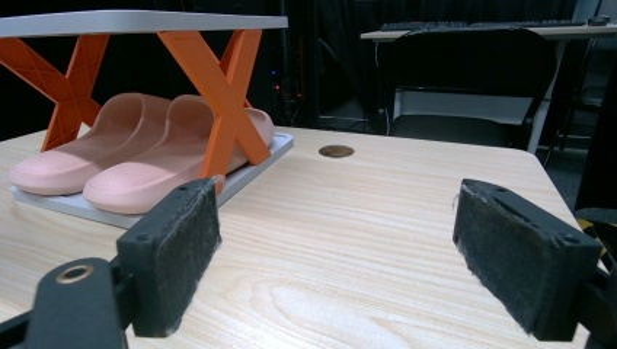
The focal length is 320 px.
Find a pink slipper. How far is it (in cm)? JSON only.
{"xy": [54, 172], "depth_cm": 31.1}
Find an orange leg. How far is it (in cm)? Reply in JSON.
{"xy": [67, 89], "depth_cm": 38.5}
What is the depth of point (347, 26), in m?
2.16
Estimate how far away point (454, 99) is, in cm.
166.4
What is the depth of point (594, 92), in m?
1.66
